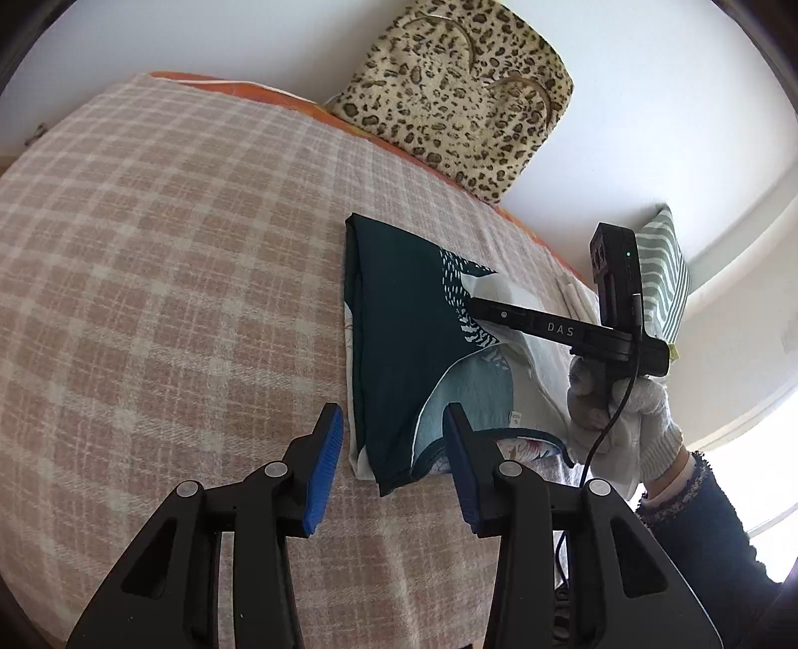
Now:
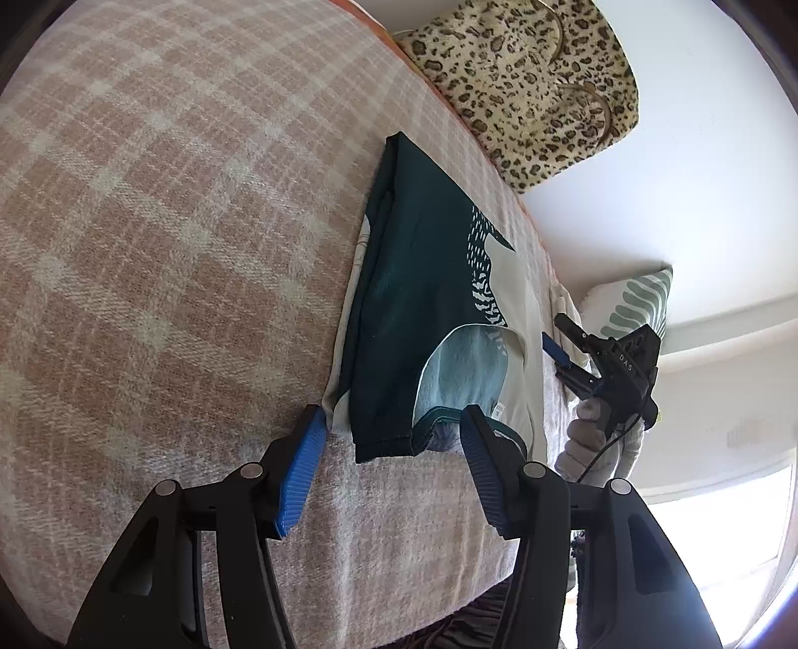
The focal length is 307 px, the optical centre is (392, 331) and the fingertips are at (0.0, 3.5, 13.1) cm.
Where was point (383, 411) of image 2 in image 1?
[390, 454]
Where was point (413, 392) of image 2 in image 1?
[411, 433]
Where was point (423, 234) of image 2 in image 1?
[398, 298]
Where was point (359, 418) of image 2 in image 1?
[375, 463]
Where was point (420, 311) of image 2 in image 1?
[410, 365]
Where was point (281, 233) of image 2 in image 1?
[281, 344]
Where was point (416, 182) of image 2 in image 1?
[379, 254]
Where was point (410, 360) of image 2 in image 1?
[408, 408]
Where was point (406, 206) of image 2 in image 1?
[374, 281]
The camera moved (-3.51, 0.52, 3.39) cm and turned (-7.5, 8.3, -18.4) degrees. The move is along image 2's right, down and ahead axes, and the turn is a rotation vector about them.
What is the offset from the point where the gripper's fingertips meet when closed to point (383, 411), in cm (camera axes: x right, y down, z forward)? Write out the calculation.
In image 1: (390, 454)
Lens distortion: small
With the camera's turn undone = (390, 454) rotated by (7.5, -8.3, 18.4) degrees = (315, 398)
Shift in x = 315 - 383 = -68 px
Pixels from centre = 315 - 392 = -77 px
Depth = (focal length × move right - pixels from centre × move ahead) / shift = (307 × (-3.51) - (-77) × 3.39) / (-68) = (-1077.57 - (-261.03)) / (-68) = -816.54 / (-68) = 12.0 cm
Right of the camera = (x - centre x) × depth / focal length = (383 - 392) × 12.0 / 307 = -0.4 cm
Down from the camera = (y - centre y) × depth / focal length = (411 - 331) × 12.0 / 307 = 3.1 cm
From the fingertips = (right, down, depth) - fingertips = (-0.4, 3.1, 12.0) - (0.0, 3.5, 13.1) = (-0.4, -0.4, -1.1) cm
Would the fingertips close on that exact spot? yes
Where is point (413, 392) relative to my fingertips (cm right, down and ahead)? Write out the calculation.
In image 1: (411, 433)
Lens distortion: small
With the camera's turn undone = (411, 433) rotated by (7.5, -8.3, 18.4) degrees = (341, 385)
Shift in x = 341 - 413 = -72 px
Pixels from centre = 341 - 392 = -51 px
Depth = (focal length × move right - pixels from centre × move ahead) / shift = (307 × (-3.51) - (-51) × 3.39) / (-72) = (-1077.57 - (-172.89)) / (-72) = -904.68 / (-72) = 12.6 cm
Right of the camera = (x - centre x) × depth / focal length = (413 - 392) × 12.6 / 307 = 0.9 cm
Down from the camera = (y - centre y) × depth / focal length = (392 - 331) × 12.6 / 307 = 2.5 cm
From the fingertips = (right, down, depth) - fingertips = (0.9, 2.5, 12.6) - (0.0, 3.5, 13.1) = (0.9, -1.0, -0.5) cm
Would the fingertips close on that exact spot? maybe
